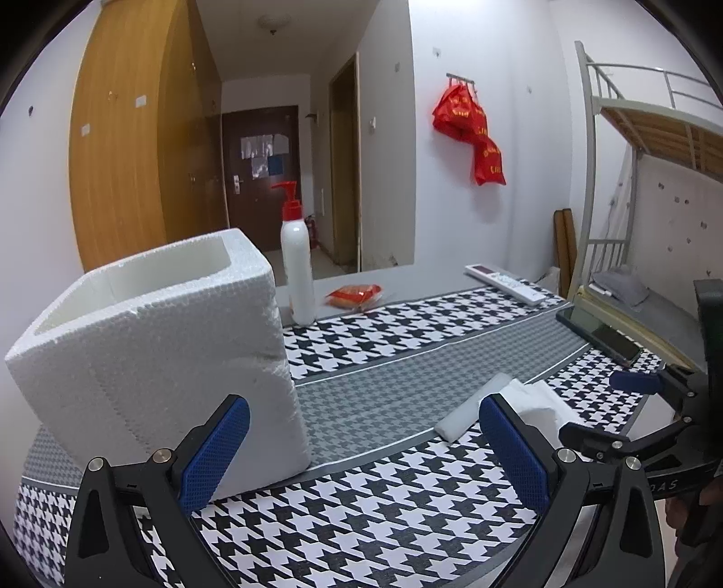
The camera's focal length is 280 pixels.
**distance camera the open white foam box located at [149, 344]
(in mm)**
98 mm, roughly.

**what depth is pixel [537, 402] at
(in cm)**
20 cm, roughly.

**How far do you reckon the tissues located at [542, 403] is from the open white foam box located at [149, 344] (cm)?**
My estimate is 28 cm.

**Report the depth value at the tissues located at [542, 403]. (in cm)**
It's about 20 cm away.

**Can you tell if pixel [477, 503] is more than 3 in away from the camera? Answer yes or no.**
yes

